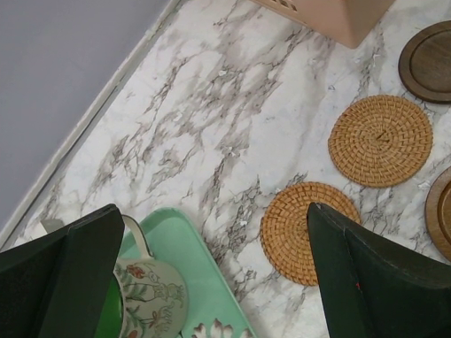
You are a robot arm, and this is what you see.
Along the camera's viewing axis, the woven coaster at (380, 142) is 352 mm out.
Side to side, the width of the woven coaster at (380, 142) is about 99 mm.
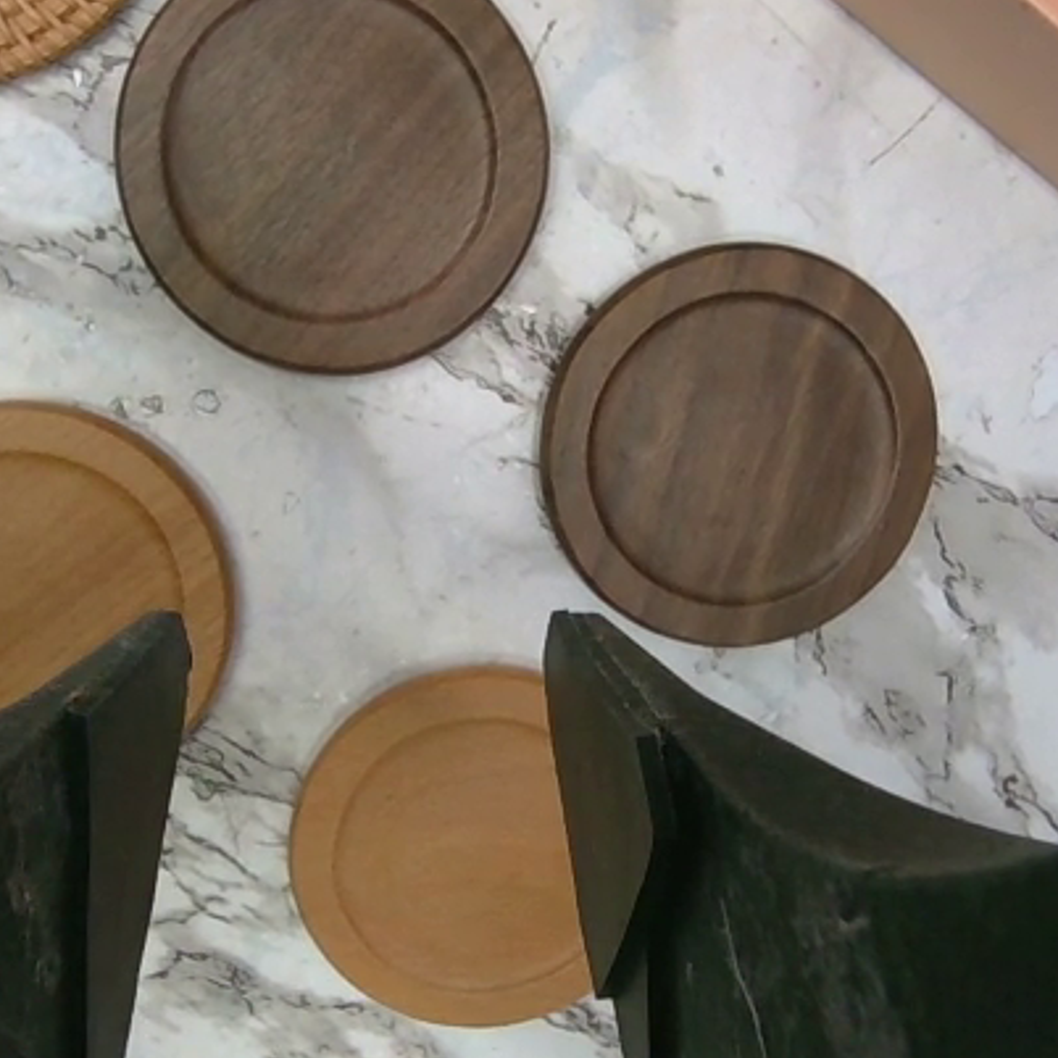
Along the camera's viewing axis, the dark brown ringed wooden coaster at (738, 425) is 228 mm out.
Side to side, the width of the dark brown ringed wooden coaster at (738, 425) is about 89 mm.
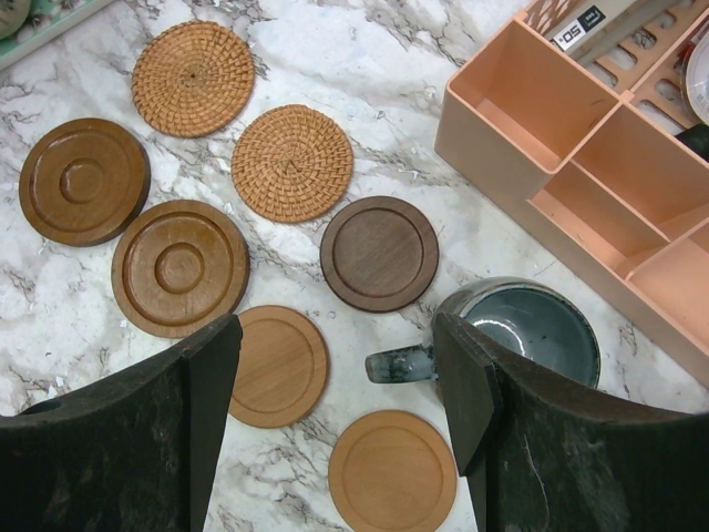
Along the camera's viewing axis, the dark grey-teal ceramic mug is 290 mm out.
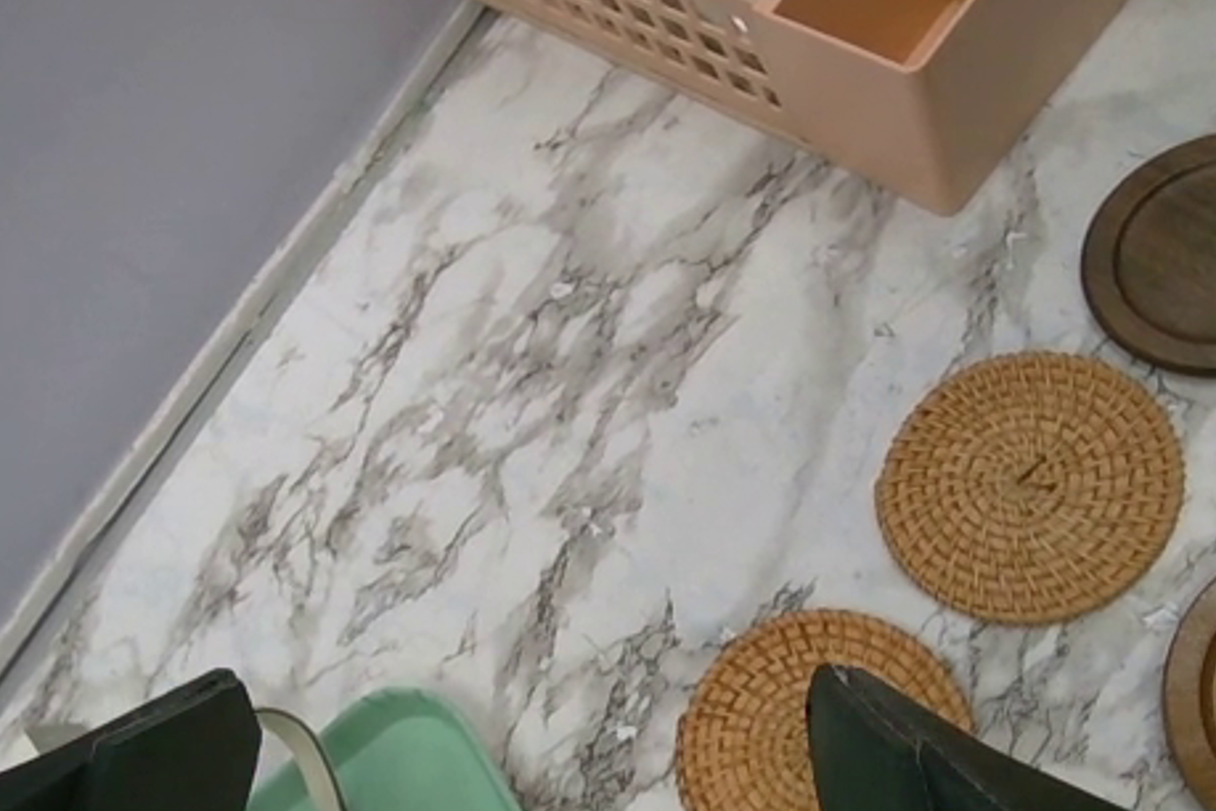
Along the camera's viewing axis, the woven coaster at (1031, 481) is 357 mm out.
